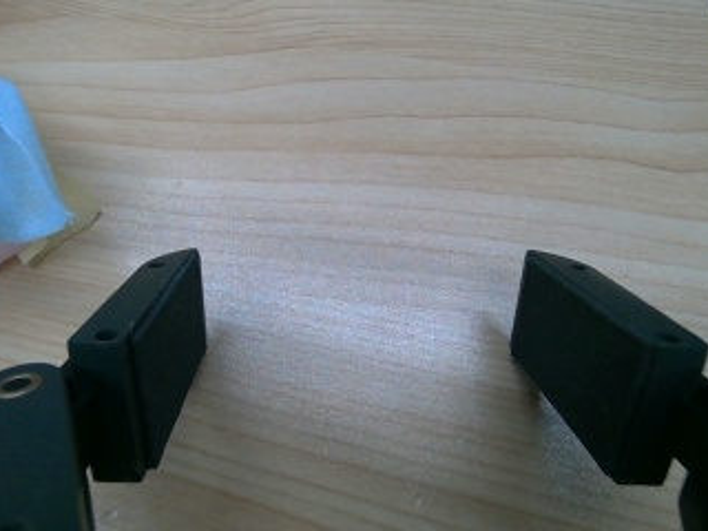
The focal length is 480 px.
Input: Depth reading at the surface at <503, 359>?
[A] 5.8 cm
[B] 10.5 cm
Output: B
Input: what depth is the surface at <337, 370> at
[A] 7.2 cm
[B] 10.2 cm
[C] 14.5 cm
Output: B
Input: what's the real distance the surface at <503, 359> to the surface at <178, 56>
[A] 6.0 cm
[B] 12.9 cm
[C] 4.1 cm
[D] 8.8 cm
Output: B
